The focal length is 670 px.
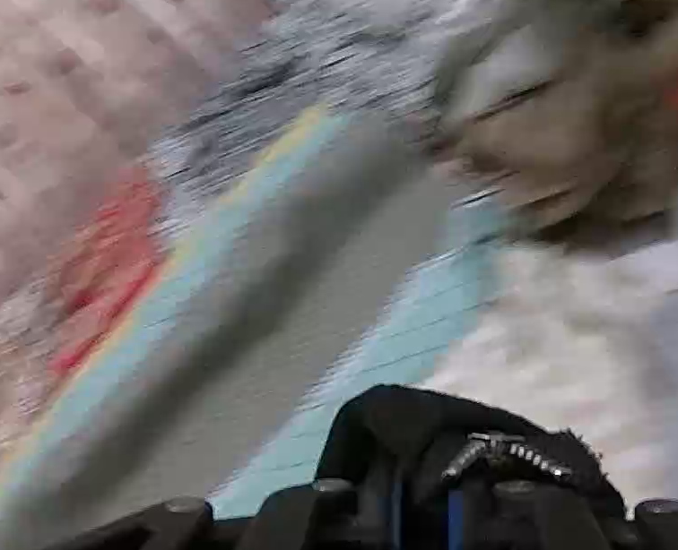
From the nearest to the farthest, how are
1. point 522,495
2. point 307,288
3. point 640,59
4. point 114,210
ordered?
point 522,495
point 640,59
point 307,288
point 114,210

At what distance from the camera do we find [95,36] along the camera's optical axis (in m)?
1.140

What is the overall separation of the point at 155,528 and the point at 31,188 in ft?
4.111

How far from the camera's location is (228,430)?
0.550 meters

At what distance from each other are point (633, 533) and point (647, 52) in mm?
255

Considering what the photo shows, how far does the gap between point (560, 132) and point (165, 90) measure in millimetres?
1020

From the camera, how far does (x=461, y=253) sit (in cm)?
47.7

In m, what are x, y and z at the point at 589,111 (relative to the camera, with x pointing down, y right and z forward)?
(-0.084, 0.123, 0.315)

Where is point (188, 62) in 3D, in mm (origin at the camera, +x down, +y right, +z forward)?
(-398, -289, 1210)

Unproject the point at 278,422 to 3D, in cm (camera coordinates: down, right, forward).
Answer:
(11.2, -4.8, 51.1)

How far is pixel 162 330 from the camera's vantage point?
23.95 inches

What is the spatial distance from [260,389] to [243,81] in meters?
0.614

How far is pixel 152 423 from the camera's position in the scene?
57.9 cm

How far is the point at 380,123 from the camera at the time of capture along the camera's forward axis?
1.909 feet

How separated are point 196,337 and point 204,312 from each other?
0.076ft

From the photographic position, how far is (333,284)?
0.567 m

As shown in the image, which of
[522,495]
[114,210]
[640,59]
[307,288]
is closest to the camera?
[522,495]

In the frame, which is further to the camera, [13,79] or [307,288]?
[13,79]

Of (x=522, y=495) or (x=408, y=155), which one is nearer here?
(x=522, y=495)

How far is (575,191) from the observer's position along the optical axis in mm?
350

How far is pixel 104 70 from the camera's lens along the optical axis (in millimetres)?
1165

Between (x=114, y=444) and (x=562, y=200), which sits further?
(x=114, y=444)

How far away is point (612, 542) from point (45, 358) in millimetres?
979
